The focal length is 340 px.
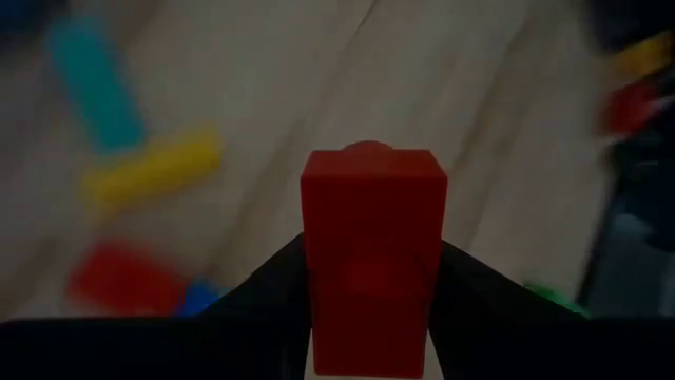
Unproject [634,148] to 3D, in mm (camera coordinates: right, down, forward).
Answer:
(346, -53, 397)

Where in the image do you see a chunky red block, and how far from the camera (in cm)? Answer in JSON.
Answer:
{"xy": [371, 263], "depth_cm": 8.0}

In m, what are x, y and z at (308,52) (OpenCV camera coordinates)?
(-0.024, -0.106, 0.257)

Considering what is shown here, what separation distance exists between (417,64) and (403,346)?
261 mm

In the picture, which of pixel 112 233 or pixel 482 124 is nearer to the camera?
pixel 112 233

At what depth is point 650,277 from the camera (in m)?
0.397

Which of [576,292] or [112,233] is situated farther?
[576,292]

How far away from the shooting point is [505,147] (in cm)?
32.7

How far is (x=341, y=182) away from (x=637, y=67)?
20.17 inches

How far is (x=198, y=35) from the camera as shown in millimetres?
227

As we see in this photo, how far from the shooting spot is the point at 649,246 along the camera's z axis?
0.401 m

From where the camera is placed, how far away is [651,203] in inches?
15.89

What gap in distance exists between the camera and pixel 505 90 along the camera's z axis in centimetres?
33.4

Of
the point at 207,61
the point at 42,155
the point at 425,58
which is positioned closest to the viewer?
the point at 42,155

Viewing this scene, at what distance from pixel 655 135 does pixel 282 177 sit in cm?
45.5

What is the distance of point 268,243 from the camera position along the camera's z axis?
23.3 centimetres

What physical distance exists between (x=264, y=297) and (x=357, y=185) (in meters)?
0.029

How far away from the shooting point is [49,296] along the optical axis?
18.5cm
